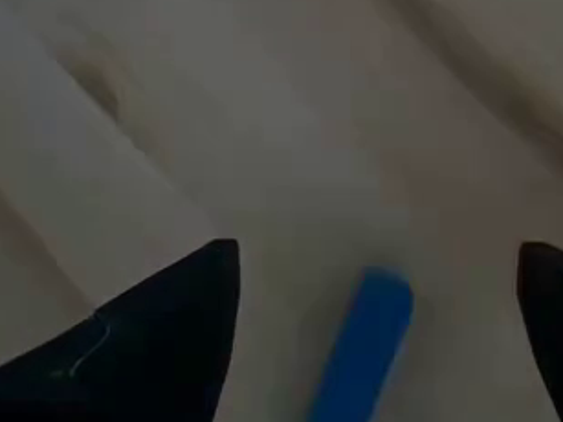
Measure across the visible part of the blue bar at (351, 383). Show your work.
Physical size ≈ 1.8 cm
Endpoints: (323, 373), (380, 395)
Size in pixels = √((380 - 323)² + (395 - 373)²) = 61 px
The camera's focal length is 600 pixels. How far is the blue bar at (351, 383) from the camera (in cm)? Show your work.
Depth = focal length · physical size / size in pixels = 600 · 1.8 / 61 = 17.7 cm
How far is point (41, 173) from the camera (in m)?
0.195
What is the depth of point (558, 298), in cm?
9.0
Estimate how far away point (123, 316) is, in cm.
7.3
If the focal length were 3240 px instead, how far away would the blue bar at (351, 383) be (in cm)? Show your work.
Depth = focal length · physical size / size in pixels = 3240 · 1.8 / 61 = 95.6 cm
